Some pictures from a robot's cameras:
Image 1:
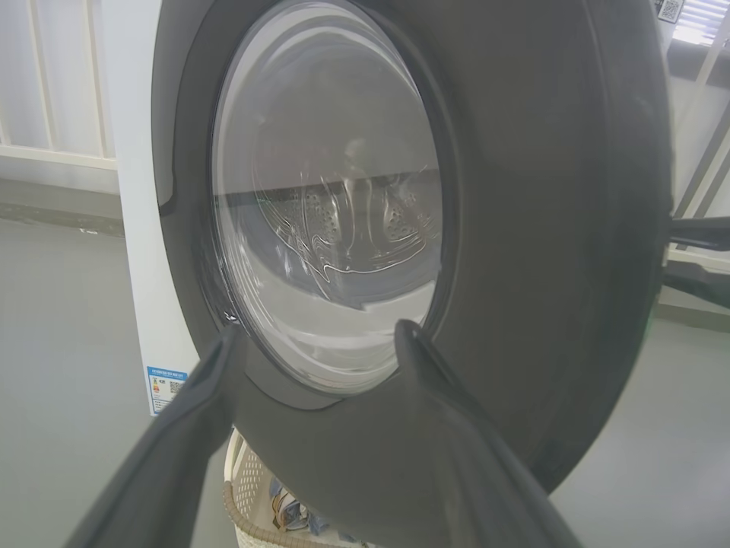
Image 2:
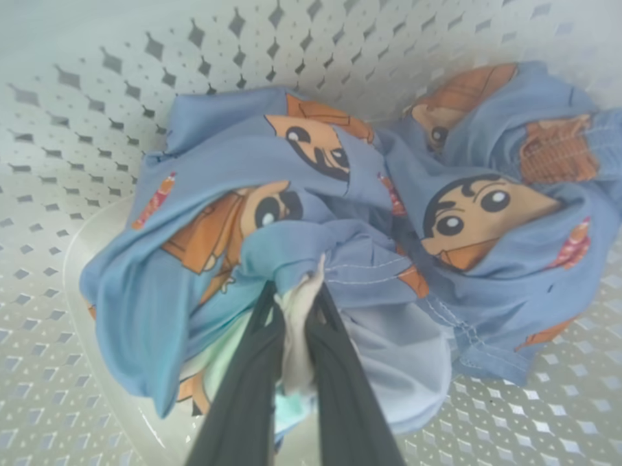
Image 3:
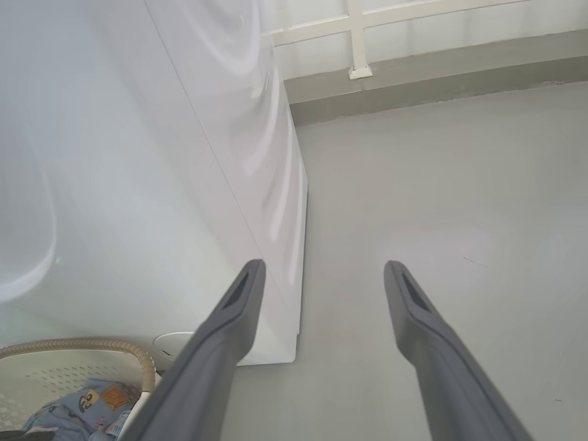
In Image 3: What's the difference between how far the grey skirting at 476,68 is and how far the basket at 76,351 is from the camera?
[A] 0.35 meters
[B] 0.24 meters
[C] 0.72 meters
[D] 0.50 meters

[D]

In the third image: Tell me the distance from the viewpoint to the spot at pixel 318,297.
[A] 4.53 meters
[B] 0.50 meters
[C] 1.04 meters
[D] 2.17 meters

[B]

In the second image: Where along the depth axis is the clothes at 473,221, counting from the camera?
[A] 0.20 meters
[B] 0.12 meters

[B]

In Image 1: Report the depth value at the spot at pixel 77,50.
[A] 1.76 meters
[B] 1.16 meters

[B]

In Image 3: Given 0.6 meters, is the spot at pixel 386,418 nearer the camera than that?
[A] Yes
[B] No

[A]

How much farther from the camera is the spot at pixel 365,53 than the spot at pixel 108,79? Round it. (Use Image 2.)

0.04 meters

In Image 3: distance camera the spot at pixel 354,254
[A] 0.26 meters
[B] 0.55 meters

[B]

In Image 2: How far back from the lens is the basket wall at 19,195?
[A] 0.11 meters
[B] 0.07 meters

[A]

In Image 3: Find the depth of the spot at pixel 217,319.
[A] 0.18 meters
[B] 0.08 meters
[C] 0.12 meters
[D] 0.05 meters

[B]

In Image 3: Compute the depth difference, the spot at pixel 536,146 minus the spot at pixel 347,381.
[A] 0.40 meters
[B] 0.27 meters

[B]

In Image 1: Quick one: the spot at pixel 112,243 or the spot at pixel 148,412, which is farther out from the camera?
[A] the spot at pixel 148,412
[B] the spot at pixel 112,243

[B]

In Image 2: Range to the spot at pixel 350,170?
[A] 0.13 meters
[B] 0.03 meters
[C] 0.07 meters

[A]

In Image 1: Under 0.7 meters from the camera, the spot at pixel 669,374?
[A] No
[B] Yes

[A]

